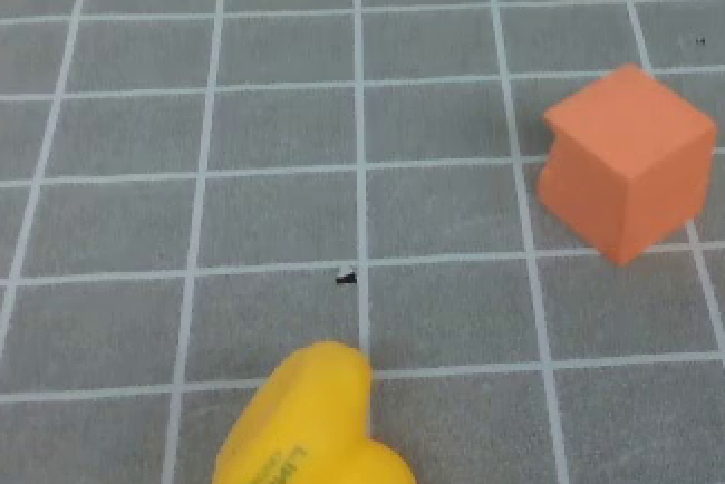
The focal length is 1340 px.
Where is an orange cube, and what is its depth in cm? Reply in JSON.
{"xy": [632, 152], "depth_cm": 38.3}
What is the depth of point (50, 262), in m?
0.397
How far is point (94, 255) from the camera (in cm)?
39.8
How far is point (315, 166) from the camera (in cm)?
42.9
